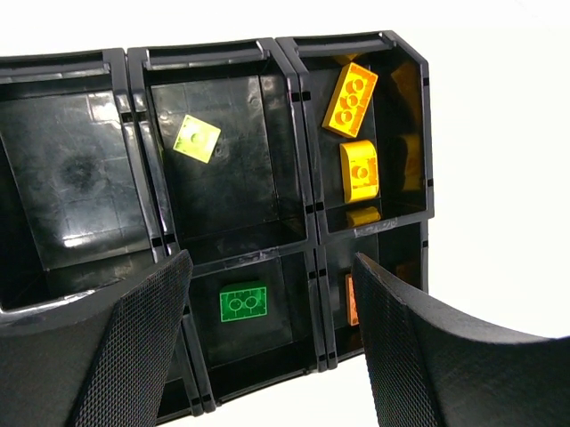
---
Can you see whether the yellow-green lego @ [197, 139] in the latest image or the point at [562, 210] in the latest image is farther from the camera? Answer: the point at [562, 210] in the latest image
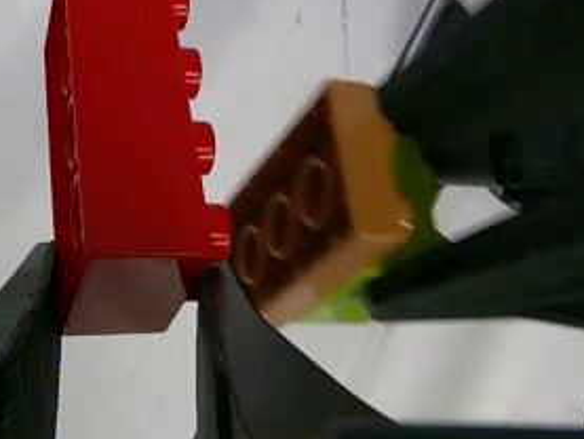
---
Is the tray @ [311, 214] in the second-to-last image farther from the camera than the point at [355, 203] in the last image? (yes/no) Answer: yes
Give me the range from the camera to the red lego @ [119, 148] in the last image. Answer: about 12.2 cm
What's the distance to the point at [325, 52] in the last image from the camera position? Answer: about 49.6 cm
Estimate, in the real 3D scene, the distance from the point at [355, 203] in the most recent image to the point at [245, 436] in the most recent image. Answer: about 7.6 cm
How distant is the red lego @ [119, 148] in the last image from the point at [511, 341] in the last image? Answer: about 66.7 cm
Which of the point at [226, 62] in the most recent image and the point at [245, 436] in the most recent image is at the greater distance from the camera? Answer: the point at [226, 62] in the most recent image
